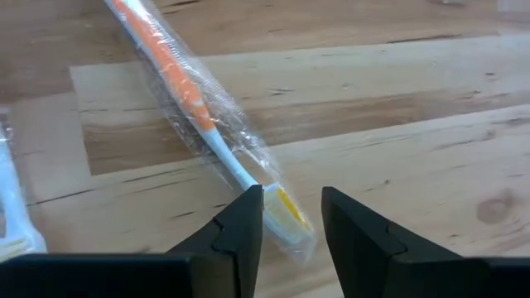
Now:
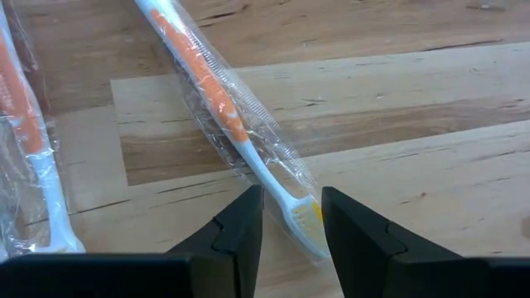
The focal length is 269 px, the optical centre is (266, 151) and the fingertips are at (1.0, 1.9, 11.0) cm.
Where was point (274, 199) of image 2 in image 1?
[240, 186]
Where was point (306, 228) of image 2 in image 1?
[273, 215]
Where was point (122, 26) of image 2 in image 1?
[79, 11]
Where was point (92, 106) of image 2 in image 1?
[51, 93]
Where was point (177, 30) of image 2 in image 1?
[138, 16]
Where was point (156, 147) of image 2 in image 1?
[119, 136]
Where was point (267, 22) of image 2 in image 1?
[233, 11]
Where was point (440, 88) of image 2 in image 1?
[403, 80]
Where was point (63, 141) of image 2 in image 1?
[17, 129]
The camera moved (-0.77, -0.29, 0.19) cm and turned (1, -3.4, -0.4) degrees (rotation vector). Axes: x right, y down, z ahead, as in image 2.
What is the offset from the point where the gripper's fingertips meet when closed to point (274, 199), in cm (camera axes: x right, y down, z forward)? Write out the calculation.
Match in image 1: (240, 186)
Lens distortion: small
With the camera's turn undone = (240, 186) rotated by (-1, 3.4, 0.4) degrees = (256, 191)
Disparity in x = 256 - 274 = -18 px
Pixels from centre = 256 - 266 = -10 px
Depth = (focal length * move right - pixels from centre * move ahead) / disparity = (269 * (-0.77) - (-10) * 0.19) / (-18) = (-207.13 - (-1.9)) / (-18) = -205.23 / (-18) = 11.4 cm
Right of the camera = (x - centre x) * depth / focal length = (274 - 266) * 11.4 / 269 = 0.3 cm
Down from the camera = (y - centre y) * depth / focal length = (199 - 151) * 11.4 / 269 = 2.0 cm
From the fingertips = (right, down, depth) - fingertips = (0.3, 2.0, 11.4) - (1.0, 1.9, 11.0) = (-0.7, 0.1, 0.4) cm
Between the fingers? yes
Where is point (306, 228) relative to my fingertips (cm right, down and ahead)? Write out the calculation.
Match in image 1: (273, 215)
Lens distortion: small
With the camera's turn undone = (273, 215) rotated by (-1, 3.4, 0.4) degrees = (289, 220)
Disparity in x = 289 - 306 = -17 px
Pixels from centre = 289 - 266 = 23 px
Depth = (focal length * move right - pixels from centre * move ahead) / disparity = (269 * (-0.77) - 23 * 0.19) / (-17) = (-207.13 - 4.37) / (-17) = -211.5 / (-17) = 12.4 cm
Right of the camera = (x - centre x) * depth / focal length = (306 - 266) * 12.4 / 269 = 1.8 cm
Down from the camera = (y - centre y) * depth / focal length = (228 - 151) * 12.4 / 269 = 3.5 cm
From the fingertips = (right, down, depth) - fingertips = (1.8, 3.5, 12.4) - (1.0, 1.9, 11.0) = (0.8, 1.6, 1.4) cm
Between the fingers? no
